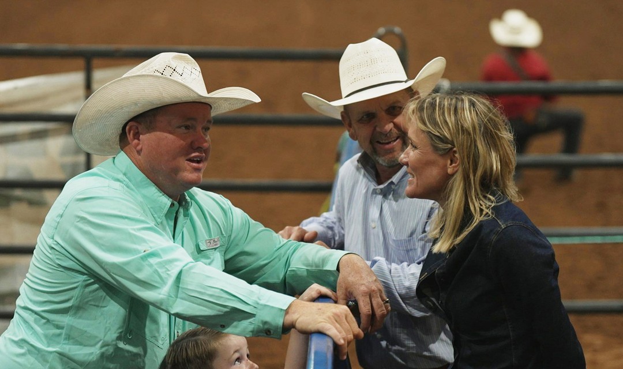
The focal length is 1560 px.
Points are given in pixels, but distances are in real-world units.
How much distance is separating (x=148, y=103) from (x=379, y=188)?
1402 mm

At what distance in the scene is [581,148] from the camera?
23.7m

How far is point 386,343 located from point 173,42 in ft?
78.8

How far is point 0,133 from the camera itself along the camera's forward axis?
37.2ft

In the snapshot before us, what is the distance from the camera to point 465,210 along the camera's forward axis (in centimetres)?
498

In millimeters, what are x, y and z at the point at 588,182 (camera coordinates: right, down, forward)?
(3804, -28, 21516)

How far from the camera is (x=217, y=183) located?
11180mm

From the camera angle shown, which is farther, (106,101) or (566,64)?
(566,64)

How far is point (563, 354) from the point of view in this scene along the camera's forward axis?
4.58 meters

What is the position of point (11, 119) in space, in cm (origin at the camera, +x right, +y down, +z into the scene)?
(-209, -45, 1091)

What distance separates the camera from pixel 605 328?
42.5 feet

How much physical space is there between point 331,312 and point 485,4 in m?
29.1

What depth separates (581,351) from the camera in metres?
4.65

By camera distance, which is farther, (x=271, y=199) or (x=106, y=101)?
(x=271, y=199)

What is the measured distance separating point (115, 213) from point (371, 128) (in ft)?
6.04

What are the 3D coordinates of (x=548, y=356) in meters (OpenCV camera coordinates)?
(0.70, 0.51, 4.62)

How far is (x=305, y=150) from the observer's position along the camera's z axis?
22531 mm

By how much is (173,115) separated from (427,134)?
917mm

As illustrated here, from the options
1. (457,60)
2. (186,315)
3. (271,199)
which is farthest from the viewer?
(457,60)

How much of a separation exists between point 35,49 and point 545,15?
74.7 feet

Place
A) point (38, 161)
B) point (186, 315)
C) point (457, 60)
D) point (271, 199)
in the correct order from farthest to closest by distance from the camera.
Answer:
point (457, 60) → point (271, 199) → point (38, 161) → point (186, 315)

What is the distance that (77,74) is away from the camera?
11.7 meters

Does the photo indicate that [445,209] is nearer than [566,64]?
Yes
